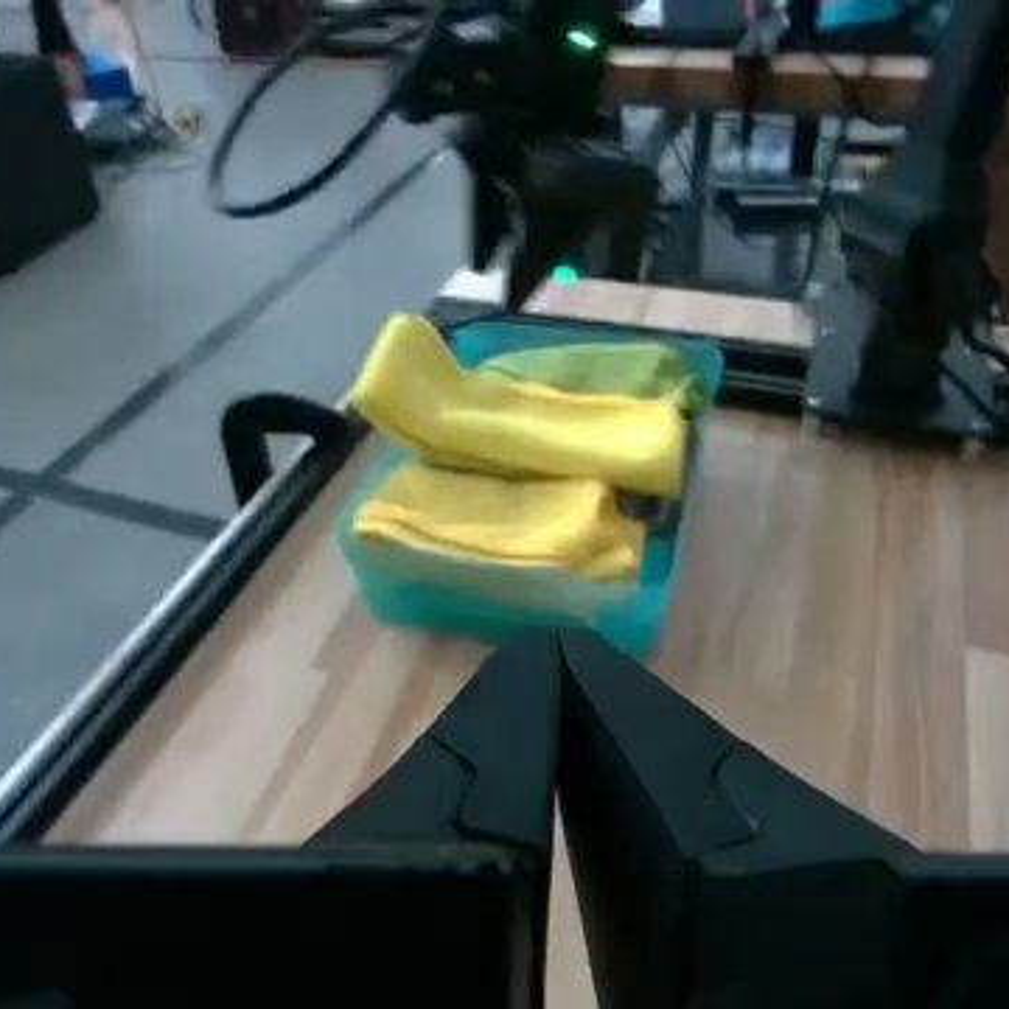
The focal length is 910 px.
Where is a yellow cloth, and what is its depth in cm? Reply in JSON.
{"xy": [475, 421], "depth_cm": 55.8}
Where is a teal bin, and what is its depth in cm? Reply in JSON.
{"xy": [433, 592], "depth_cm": 50.1}
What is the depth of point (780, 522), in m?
0.579
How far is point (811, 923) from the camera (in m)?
0.042
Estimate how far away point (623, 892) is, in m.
0.075
